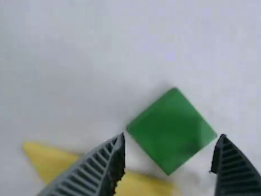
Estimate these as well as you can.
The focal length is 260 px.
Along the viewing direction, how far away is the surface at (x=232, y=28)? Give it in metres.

0.128 m

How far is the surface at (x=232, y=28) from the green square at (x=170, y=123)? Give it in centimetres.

5.7 cm

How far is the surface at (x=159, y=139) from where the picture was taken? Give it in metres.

0.135 m

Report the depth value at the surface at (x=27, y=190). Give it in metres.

0.143 m

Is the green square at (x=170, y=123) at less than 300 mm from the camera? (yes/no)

yes

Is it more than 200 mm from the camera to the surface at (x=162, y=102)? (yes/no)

no

